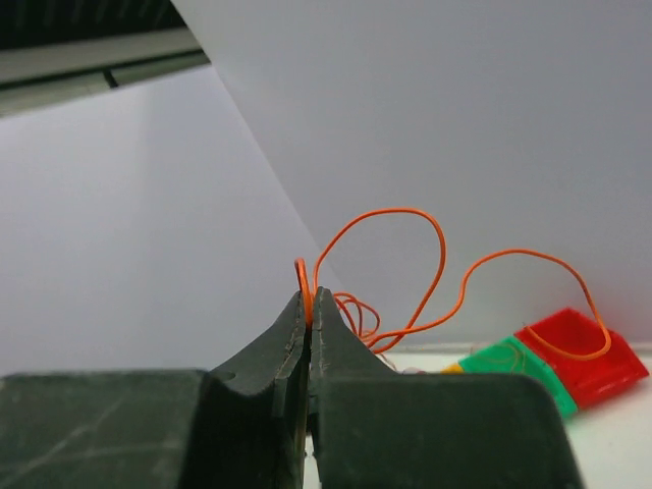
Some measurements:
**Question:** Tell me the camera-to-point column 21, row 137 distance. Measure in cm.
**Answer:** 76.8

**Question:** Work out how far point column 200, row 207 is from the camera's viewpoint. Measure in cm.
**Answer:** 96.0

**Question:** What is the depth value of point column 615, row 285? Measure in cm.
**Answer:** 69.1

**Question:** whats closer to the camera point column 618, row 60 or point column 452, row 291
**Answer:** point column 618, row 60

